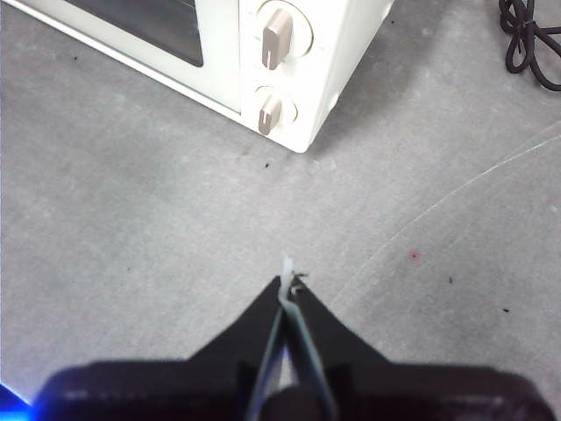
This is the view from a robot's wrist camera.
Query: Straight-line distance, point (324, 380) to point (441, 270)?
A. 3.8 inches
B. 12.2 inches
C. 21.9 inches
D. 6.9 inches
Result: B
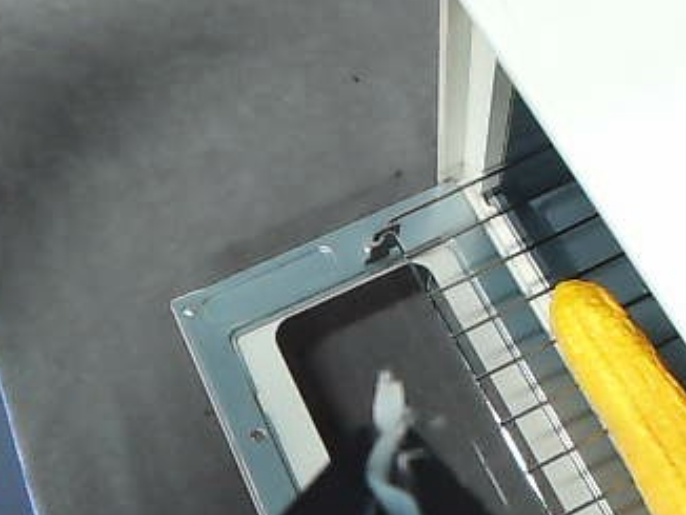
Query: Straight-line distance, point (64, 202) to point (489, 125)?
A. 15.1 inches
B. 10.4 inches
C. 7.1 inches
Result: B
